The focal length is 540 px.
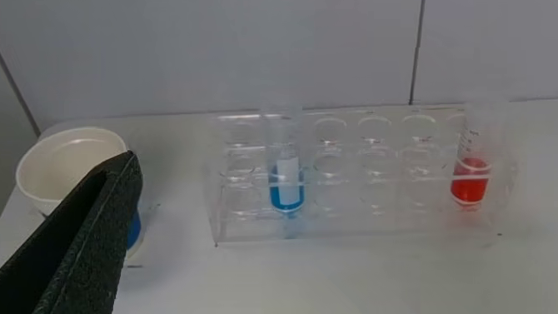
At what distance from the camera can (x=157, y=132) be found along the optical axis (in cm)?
58.2

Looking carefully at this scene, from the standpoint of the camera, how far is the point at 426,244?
0.446 metres

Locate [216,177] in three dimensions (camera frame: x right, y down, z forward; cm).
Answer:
(-5.5, 1.9, 48.4)

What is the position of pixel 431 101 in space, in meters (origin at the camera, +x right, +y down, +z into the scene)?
(0.166, -0.060, 0.576)

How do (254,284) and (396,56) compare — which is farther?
(396,56)

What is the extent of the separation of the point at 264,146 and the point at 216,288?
148 millimetres

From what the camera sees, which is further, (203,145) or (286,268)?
(203,145)

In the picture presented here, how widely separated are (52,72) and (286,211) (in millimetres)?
284

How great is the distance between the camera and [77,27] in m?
0.515

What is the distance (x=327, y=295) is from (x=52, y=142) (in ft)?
0.819

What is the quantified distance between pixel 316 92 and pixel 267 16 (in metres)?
0.097

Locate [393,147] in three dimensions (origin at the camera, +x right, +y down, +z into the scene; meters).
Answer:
(0.107, -0.008, 0.496)

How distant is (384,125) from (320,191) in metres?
0.100

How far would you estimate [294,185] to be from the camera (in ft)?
1.434

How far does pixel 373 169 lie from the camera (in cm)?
48.1

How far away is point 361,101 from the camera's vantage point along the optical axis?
56.3 cm

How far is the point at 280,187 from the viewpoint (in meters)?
0.435

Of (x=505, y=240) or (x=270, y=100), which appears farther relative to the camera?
(x=270, y=100)

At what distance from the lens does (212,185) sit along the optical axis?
0.482m

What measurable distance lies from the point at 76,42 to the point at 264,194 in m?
0.237

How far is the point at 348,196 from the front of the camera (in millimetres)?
470
